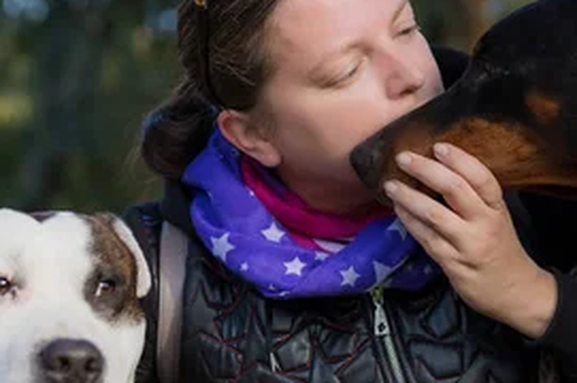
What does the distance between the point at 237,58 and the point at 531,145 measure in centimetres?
83

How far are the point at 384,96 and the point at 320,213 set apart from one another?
364 mm

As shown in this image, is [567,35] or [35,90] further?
[35,90]

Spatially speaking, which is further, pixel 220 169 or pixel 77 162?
pixel 77 162

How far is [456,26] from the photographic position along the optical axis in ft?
45.9

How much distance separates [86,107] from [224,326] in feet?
47.8

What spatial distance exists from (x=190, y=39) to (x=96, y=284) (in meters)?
0.85

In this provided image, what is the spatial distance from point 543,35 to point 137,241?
3.57ft

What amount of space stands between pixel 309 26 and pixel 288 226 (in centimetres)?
50

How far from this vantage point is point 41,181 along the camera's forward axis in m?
17.5

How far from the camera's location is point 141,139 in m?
3.56

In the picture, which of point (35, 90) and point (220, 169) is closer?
point (220, 169)

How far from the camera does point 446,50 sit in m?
3.35

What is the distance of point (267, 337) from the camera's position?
3051 millimetres

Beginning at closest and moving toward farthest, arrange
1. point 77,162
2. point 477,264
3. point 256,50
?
point 477,264
point 256,50
point 77,162

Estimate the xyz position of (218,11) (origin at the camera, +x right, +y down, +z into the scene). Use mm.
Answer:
(-177, -452, 3252)

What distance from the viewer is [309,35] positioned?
3114mm

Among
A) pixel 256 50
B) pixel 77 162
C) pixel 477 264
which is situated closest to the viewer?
pixel 477 264

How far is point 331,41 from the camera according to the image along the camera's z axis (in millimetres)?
3079

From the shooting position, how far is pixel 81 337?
2.60 meters

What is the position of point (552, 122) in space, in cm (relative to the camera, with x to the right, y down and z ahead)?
(57, -15, 279)

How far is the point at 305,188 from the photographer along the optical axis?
3290mm

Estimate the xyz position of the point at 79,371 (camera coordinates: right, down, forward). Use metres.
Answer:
(-0.40, 0.35, 2.55)
